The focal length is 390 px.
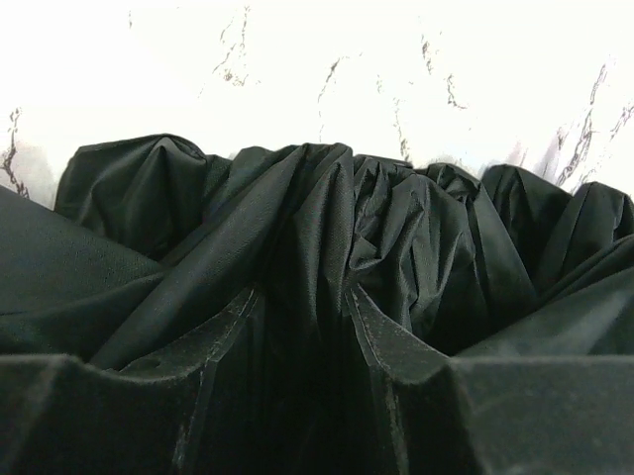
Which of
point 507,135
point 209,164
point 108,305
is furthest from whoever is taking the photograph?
point 507,135

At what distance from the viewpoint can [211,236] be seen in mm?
122

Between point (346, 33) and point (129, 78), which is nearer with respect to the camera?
point (129, 78)

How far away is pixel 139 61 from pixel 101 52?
0.035 ft

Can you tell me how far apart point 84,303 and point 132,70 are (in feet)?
0.240

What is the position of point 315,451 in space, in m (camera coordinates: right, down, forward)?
(-0.001, 0.068, 0.123)

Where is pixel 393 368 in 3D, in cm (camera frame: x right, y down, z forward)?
(1.3, 2.3, 6.8)

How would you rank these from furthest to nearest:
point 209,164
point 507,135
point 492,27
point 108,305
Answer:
point 507,135 > point 492,27 > point 209,164 > point 108,305

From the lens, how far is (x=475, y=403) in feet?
0.113

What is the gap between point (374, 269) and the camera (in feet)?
0.480

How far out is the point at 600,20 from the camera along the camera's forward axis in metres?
0.201

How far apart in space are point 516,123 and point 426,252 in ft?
0.310

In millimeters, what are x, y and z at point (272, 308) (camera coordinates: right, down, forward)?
(-16, 23, 131)

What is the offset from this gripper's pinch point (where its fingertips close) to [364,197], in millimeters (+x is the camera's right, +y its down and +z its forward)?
(23, -36, 2)

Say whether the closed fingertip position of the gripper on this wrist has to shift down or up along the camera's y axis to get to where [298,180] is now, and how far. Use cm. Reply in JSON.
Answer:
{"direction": "up", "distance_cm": 4.0}

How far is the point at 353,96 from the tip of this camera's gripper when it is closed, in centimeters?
8.0

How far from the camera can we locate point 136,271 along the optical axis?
118mm

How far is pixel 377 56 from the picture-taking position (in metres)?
0.155

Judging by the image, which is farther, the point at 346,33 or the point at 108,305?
the point at 346,33

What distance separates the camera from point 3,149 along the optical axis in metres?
0.114

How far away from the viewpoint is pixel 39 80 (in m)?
0.113

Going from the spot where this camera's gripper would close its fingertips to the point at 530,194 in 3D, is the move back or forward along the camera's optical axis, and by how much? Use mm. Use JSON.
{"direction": "forward", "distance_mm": 47}

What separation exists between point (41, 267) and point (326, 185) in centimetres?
8.8

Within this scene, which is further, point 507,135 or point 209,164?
point 507,135

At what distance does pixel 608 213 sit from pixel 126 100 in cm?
19.8

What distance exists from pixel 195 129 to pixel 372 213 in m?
0.072

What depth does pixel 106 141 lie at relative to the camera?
4.90 inches
